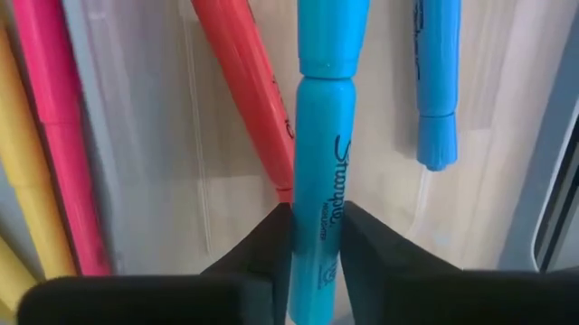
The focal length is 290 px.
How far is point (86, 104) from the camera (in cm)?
10.6
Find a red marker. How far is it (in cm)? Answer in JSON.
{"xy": [226, 16], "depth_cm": 9.5}
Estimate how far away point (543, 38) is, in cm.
15.9
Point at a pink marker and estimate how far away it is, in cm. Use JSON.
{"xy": [41, 23], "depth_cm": 9.0}
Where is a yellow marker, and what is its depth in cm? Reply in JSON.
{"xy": [21, 149], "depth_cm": 9.9}
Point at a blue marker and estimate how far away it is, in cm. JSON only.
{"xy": [437, 13], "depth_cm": 11.6}
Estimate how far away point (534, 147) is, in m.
0.184
